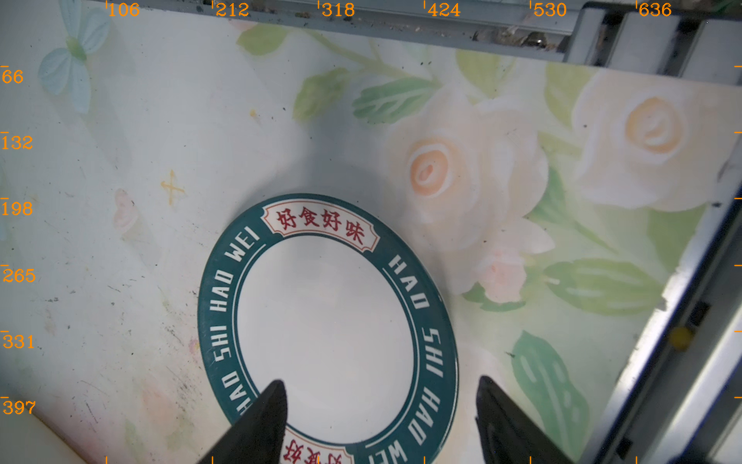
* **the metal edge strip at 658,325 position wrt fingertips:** right 13.0 centimetres; up 0.2 centimetres; forward 2.7 centimetres
